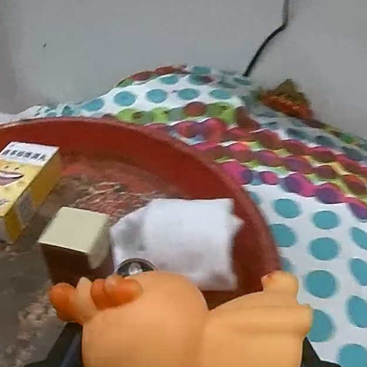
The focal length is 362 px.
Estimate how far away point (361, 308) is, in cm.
22.0
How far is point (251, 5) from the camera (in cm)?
37.9
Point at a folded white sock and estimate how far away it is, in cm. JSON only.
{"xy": [182, 236], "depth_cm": 19.7}
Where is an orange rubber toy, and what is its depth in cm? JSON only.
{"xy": [194, 353], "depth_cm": 9.7}
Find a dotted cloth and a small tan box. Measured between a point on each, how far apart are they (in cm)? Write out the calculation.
Dotted cloth: at (363, 248), depth ≈ 26.0 cm
Small tan box: at (75, 236), depth ≈ 17.0 cm
Offset across the image ≈ 19.6 cm
Depth offset = 26.0 - 17.0 = 9.0 cm
Total distance = √(offset across the image² + depth offset²) = √(19.6² + 9.0²) = 21.6 cm
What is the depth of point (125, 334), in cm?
9.6
